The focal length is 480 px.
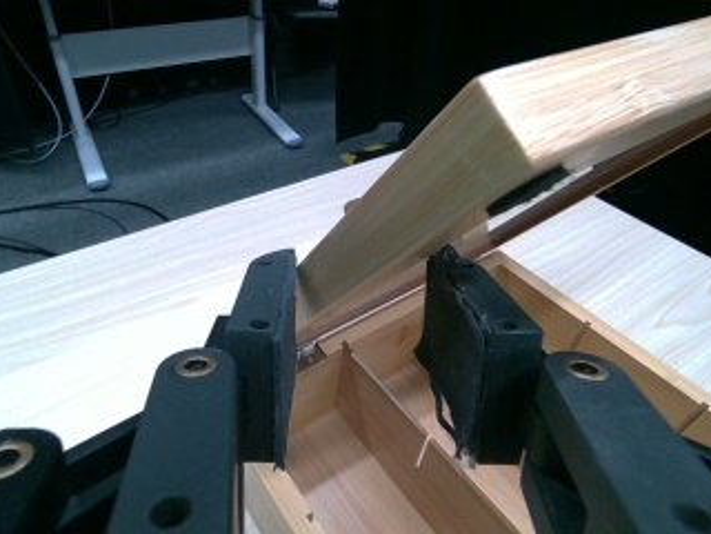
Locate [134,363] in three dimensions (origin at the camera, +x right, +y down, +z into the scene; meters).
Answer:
(-0.163, 0.071, 0.343)

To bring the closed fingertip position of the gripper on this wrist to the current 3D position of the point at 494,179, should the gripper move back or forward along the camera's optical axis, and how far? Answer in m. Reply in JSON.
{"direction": "back", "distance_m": 0.049}

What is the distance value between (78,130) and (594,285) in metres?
1.854

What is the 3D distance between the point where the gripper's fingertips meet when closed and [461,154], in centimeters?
5.3

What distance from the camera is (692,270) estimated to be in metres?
0.491

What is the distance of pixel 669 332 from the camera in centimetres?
42.2

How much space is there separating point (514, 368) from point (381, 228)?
0.032 m

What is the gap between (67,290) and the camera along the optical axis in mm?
392

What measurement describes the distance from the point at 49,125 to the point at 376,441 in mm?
2170

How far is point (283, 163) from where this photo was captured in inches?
73.19

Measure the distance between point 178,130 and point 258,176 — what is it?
0.525 meters

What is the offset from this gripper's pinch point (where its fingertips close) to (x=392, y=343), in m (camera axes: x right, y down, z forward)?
(0.022, 0.042, 0.202)

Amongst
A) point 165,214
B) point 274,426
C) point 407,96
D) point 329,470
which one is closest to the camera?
point 274,426

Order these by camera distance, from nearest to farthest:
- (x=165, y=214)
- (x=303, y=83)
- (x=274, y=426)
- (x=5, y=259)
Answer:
(x=274, y=426) → (x=5, y=259) → (x=165, y=214) → (x=303, y=83)

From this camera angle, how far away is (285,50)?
2.481m

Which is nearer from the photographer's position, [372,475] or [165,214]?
[372,475]

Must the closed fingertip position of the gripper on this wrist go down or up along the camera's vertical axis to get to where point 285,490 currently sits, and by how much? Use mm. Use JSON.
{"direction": "down", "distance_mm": 90}

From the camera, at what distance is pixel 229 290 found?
41.1 cm

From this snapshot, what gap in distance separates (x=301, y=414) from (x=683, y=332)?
334 mm

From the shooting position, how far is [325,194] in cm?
53.9

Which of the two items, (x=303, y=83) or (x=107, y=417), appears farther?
(x=303, y=83)

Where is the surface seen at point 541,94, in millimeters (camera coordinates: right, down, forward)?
(24, -22, 64)

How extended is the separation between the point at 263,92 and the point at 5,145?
1.035 m

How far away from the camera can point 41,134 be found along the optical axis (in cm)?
186.5

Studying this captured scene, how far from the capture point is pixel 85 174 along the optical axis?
5.262 ft

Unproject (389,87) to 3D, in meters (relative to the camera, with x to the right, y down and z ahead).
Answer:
(0.119, -0.633, 1.719)

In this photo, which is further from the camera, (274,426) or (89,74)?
(89,74)
